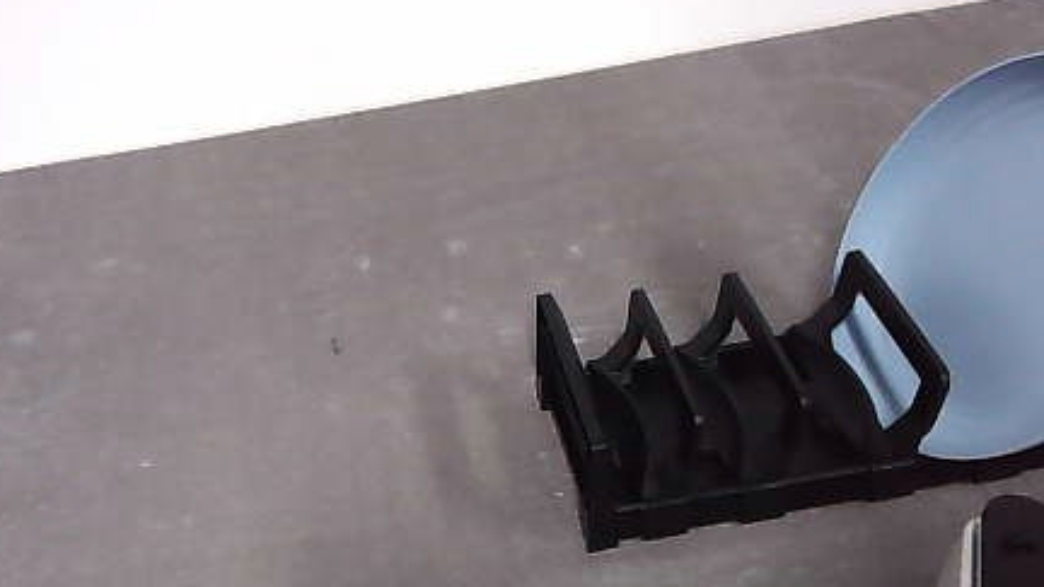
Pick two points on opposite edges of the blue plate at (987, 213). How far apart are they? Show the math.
Physical size ≈ 19.6 cm
Edge pixels: (981, 73), (981, 457)
Size in pixels = 457 − 73 = 384 px
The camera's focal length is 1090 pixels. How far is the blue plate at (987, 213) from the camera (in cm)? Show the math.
Distance from the camera = focal length × physical size / size in pixels = 1090 × 19.6 / 384 = 55.6 cm
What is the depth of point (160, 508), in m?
0.626
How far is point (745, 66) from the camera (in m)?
0.879
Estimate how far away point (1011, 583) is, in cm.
38.9
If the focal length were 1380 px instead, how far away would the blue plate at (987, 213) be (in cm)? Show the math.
Distance from the camera = focal length × physical size / size in pixels = 1380 × 19.6 / 384 = 70.4 cm
